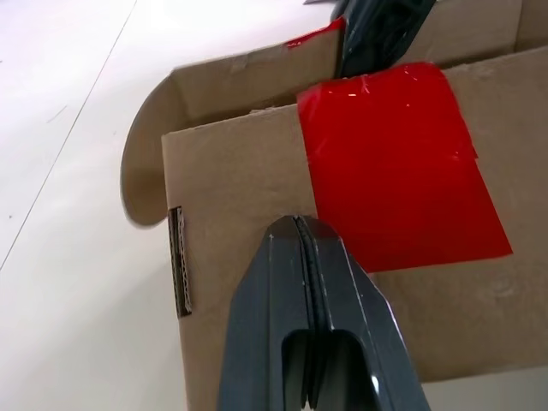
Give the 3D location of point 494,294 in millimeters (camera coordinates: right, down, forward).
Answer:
(58, 23, 88)

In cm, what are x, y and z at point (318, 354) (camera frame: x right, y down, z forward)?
(0.8, 2.7, 6.1)

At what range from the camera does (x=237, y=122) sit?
0.385ft

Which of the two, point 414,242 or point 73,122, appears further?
point 73,122

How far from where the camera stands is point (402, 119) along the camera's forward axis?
0.108m

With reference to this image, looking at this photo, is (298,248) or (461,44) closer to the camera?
(298,248)

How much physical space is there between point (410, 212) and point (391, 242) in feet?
0.041

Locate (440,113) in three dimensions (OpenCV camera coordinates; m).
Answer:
(0.054, -0.030, 0.108)

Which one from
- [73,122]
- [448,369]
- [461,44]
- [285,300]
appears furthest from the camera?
[73,122]

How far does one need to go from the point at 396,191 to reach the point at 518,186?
34 millimetres

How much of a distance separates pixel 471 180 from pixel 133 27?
13.30 inches

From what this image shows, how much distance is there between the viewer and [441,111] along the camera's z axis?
0.354ft

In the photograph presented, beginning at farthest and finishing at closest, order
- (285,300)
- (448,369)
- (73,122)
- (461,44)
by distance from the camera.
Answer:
(73,122), (461,44), (448,369), (285,300)

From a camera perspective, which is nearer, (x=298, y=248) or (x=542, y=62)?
(x=298, y=248)

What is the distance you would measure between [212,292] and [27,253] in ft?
0.592

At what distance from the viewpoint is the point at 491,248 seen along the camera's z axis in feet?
0.306

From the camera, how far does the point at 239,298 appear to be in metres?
0.066

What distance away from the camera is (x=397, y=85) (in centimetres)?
11.2

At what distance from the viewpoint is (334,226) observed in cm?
10.0

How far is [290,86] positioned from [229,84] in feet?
0.075

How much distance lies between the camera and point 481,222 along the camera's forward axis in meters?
0.097

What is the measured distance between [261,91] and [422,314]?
92 mm

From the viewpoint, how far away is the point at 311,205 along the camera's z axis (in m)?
0.103
